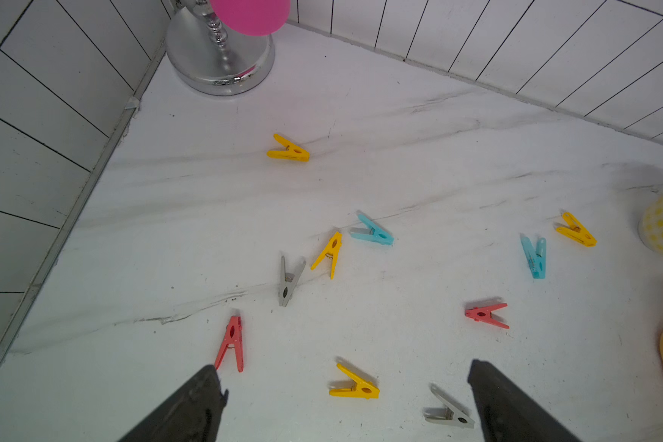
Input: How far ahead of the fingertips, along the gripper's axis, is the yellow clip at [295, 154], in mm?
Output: 291 mm
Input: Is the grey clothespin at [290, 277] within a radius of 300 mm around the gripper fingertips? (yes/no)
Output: yes
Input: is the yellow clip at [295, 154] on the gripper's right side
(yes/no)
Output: no
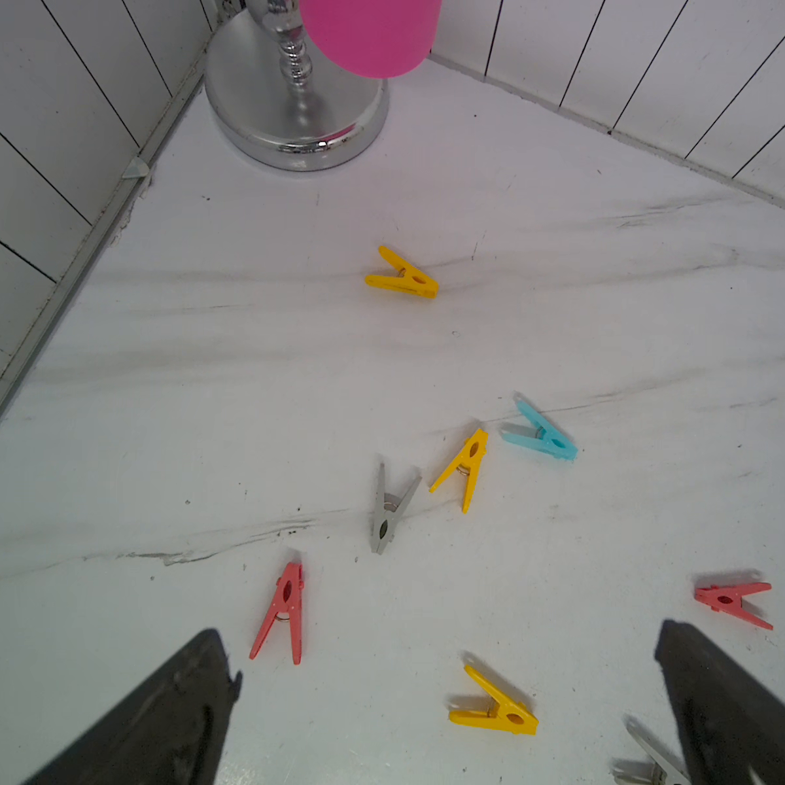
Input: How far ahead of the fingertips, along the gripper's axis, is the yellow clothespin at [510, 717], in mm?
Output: 103 mm
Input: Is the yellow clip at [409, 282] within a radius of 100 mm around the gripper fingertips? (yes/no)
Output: no
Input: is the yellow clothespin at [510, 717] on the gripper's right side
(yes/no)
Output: yes
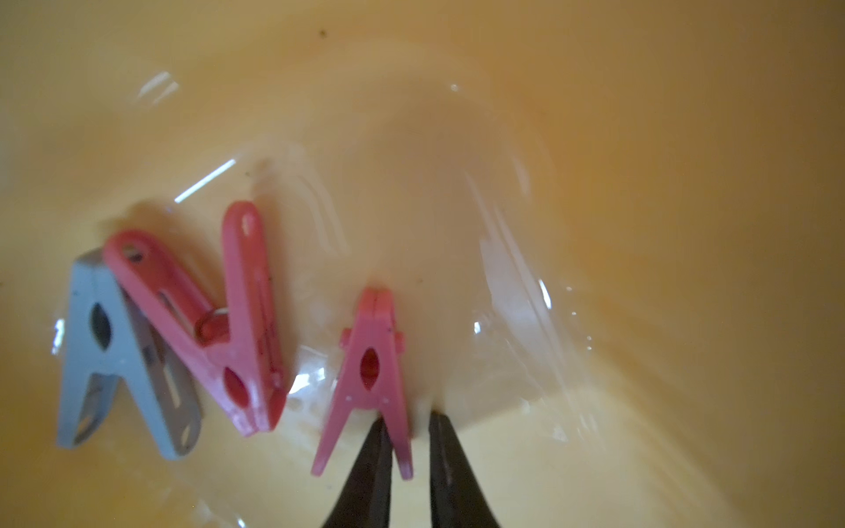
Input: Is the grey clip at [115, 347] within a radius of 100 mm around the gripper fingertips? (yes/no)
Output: yes
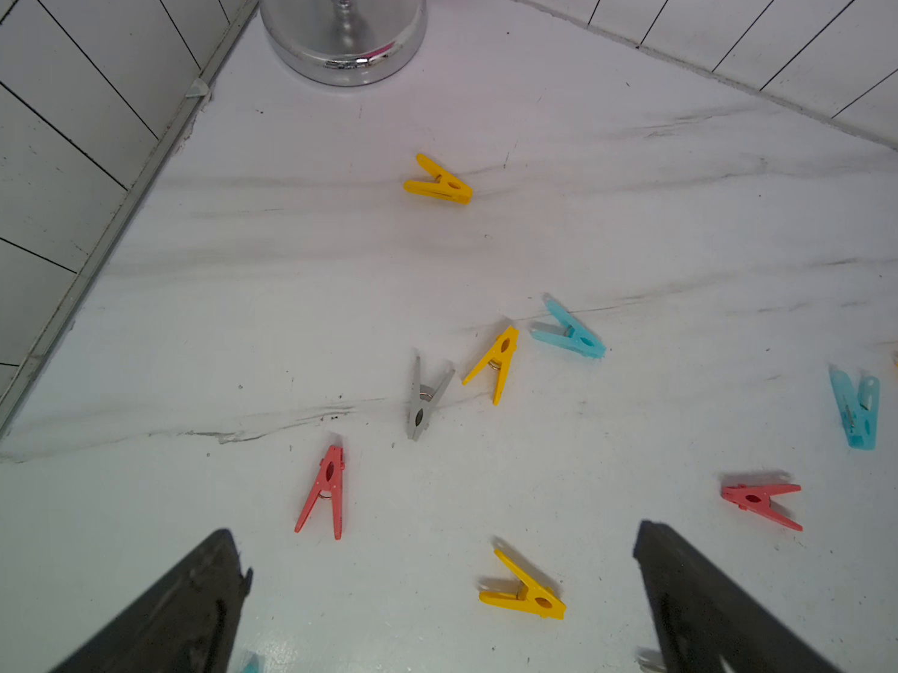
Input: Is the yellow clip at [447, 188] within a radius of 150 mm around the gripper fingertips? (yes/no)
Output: no
